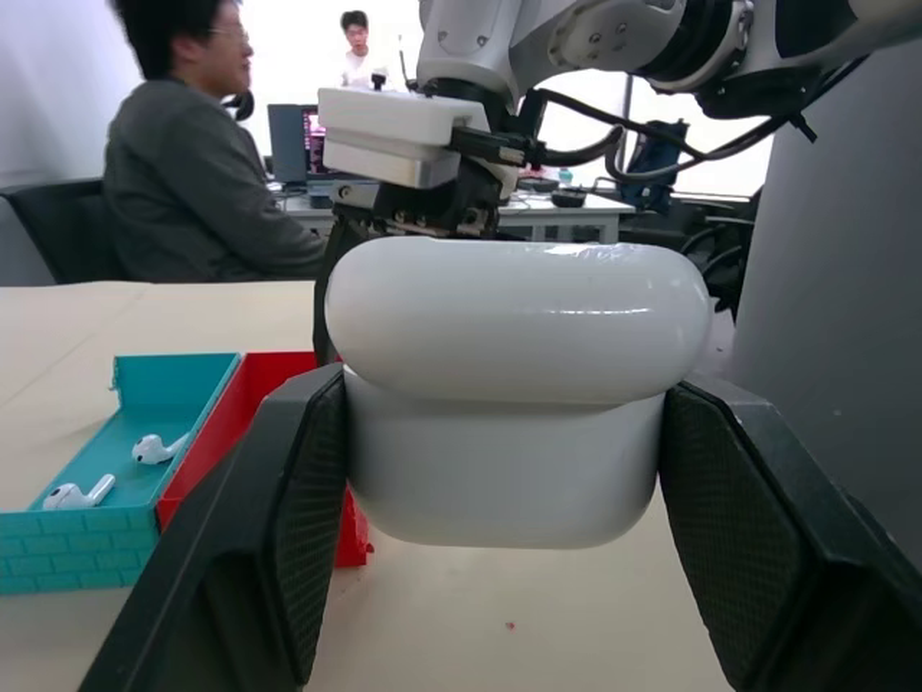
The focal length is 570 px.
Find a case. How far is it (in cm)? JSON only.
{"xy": [513, 389], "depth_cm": 7.7}
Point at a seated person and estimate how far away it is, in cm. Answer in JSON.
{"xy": [203, 172], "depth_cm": 94.3}
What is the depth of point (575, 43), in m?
0.263
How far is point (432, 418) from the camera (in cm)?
8.5
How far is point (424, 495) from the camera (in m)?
0.088
